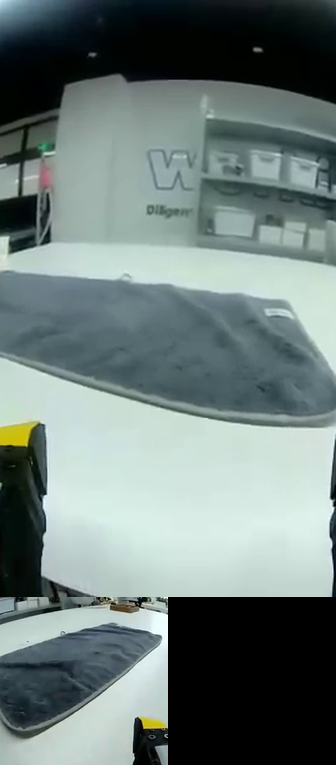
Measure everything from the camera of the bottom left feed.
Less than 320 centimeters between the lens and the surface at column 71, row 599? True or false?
True
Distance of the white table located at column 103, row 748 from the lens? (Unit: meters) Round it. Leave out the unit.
0.18
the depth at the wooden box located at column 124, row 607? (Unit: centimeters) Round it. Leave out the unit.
119
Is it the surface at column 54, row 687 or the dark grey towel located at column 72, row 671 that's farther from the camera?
dark grey towel located at column 72, row 671
